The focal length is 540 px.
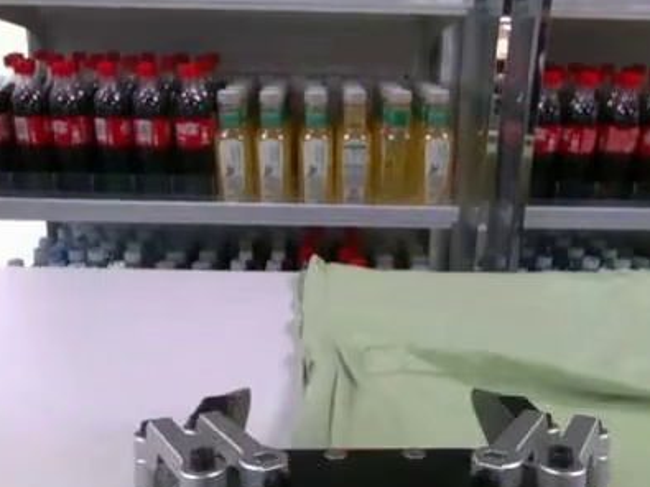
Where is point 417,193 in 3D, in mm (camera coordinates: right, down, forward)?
(168, -90, 996)

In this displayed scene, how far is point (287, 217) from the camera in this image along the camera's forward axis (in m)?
0.975

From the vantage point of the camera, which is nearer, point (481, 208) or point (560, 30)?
point (481, 208)

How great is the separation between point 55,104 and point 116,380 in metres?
0.798

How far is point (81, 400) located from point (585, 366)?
0.286m

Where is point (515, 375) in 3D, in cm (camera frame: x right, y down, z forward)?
(10.9, 7.5, 30.4)

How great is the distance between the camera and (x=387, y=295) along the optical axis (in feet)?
1.329

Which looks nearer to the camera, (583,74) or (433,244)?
(583,74)

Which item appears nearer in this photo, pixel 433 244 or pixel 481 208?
pixel 481 208

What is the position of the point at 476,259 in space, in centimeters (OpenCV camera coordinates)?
(26.1, 2.8, 93.5)

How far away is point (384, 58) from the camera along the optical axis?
49.68 inches

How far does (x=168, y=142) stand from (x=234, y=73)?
350 millimetres

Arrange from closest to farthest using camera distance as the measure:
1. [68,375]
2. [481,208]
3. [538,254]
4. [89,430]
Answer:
[89,430] < [68,375] < [481,208] < [538,254]

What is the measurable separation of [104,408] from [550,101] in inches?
35.78

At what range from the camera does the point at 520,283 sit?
0.437m

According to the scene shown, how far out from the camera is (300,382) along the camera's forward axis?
0.300 meters

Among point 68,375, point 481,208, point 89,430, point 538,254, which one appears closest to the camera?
point 89,430

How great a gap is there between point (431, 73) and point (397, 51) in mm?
100

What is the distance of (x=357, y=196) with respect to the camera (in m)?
0.989

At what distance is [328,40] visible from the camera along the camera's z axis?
48.78 inches

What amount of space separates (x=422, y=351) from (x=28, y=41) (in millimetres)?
1284

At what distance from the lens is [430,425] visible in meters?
0.267

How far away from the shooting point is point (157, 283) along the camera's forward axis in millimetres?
419
